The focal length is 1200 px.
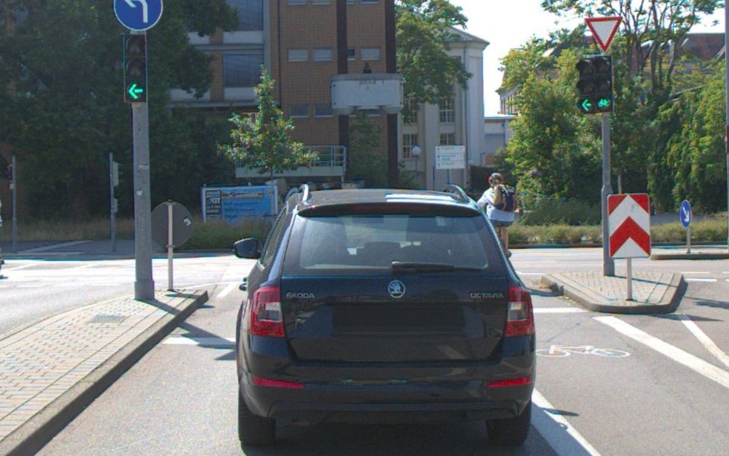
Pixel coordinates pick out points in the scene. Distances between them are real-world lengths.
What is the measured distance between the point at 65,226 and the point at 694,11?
36.3m

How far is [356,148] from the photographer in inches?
2551

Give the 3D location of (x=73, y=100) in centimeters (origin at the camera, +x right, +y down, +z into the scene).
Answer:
(-1291, -536, 5321)

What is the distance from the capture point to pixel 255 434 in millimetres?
6284

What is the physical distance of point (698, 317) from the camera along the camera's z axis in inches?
544

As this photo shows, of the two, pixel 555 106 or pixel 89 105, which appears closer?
pixel 89 105

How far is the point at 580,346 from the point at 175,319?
432 cm

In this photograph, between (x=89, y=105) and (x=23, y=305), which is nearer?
(x=23, y=305)

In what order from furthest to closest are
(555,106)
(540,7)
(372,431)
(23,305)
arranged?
(555,106) > (540,7) > (23,305) > (372,431)

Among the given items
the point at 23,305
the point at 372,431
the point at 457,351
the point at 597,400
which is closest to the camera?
the point at 457,351

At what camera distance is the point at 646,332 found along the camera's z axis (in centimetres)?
1258

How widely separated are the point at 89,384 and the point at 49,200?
57248 mm

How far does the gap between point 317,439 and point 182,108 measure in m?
59.5

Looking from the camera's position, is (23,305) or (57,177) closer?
(23,305)

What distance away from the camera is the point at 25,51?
52.3 meters

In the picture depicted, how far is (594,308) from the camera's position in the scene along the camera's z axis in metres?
14.8

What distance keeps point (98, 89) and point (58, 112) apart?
2.17 meters

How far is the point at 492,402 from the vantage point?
6291 millimetres

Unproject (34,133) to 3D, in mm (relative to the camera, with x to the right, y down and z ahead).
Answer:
(-14216, -3892, 51702)

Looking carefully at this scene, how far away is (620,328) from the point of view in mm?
12957

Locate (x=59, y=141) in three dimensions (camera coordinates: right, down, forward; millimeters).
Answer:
(-13179, -3556, 51839)

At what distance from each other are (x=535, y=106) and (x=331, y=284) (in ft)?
239

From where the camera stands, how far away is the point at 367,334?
6.27 m
